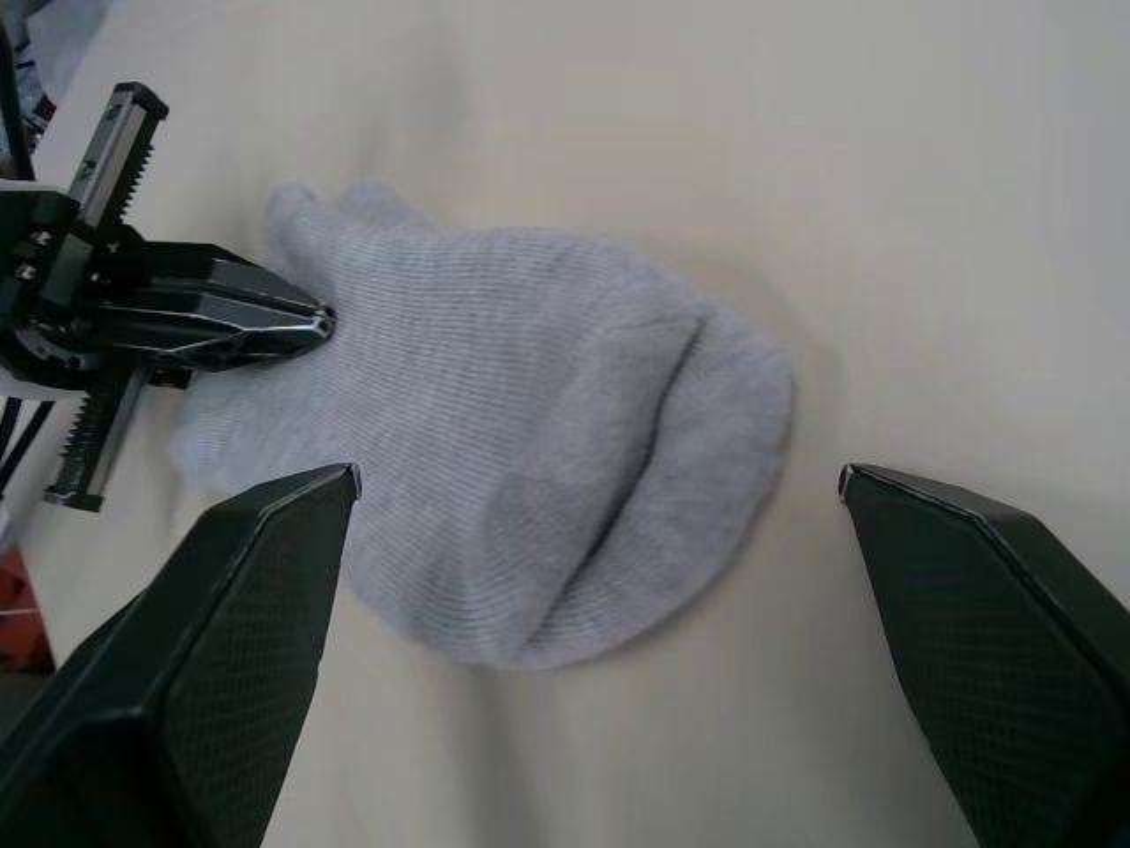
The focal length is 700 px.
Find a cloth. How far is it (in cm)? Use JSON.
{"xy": [562, 424], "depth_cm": 11.5}
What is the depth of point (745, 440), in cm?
10.6
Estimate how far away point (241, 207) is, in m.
0.290
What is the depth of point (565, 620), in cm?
11.5
